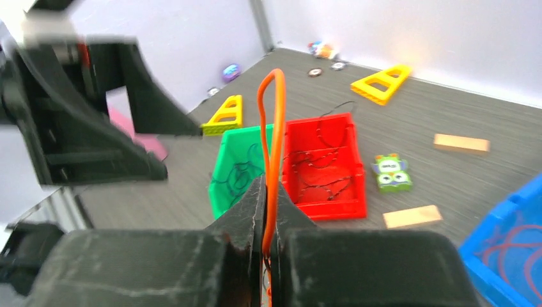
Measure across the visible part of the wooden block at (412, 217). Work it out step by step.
True size ≈ 7.6 cm
Opposite edges: (385, 222), (439, 213)
Apparent size = sqrt((439 - 385)^2 + (222 - 213)^2) = 55 px
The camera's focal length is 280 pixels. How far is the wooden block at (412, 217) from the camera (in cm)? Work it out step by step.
Distance = focal length * true size / apparent size = 280 * 7.6 / 55 = 38.7 cm
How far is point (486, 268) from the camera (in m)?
0.299
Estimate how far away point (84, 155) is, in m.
0.199
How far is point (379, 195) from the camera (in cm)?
45.4
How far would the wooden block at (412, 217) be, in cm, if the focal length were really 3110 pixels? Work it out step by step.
Distance = focal length * true size / apparent size = 3110 * 7.6 / 55 = 429.7 cm
